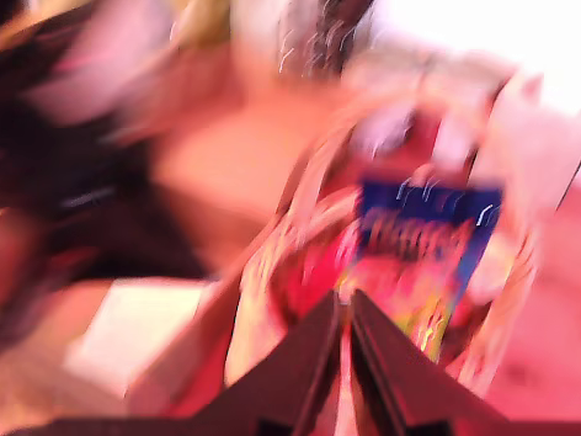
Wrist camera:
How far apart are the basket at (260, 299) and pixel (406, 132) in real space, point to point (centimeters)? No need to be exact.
43cm
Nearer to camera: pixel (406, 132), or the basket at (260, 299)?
The basket at (260, 299)
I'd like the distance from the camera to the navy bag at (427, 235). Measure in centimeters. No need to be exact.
40cm
